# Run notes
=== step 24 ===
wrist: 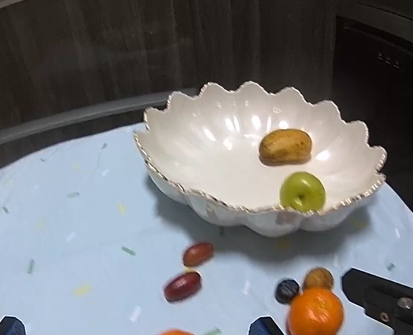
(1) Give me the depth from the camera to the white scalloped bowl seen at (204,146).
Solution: 41.9 centimeters.
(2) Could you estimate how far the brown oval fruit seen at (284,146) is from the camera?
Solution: 37.7 centimeters.
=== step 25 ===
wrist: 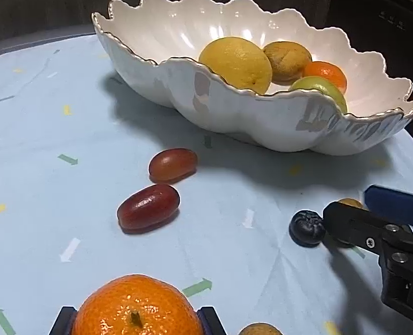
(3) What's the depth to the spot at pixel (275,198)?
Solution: 18.6 centimeters.
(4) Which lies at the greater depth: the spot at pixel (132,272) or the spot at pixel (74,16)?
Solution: The spot at pixel (74,16).
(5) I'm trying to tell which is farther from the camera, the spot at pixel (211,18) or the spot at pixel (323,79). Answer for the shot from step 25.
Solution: The spot at pixel (211,18).
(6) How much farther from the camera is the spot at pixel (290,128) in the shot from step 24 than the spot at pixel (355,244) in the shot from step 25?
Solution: 29.5 centimeters.
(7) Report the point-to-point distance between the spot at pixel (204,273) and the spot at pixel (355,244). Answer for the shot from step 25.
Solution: 7.9 centimeters.
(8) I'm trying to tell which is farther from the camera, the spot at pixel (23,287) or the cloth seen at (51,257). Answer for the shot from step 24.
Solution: The cloth seen at (51,257).
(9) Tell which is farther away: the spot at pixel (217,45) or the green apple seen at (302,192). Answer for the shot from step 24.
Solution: The spot at pixel (217,45).
